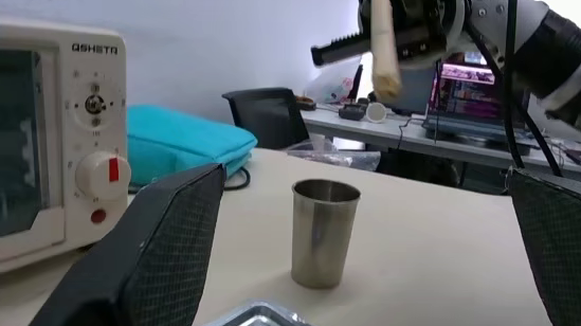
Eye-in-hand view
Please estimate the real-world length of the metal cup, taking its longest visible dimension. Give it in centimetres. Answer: 10.2 cm.
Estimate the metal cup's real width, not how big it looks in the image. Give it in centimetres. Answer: 5.2 cm.
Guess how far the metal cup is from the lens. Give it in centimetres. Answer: 35.9 cm.
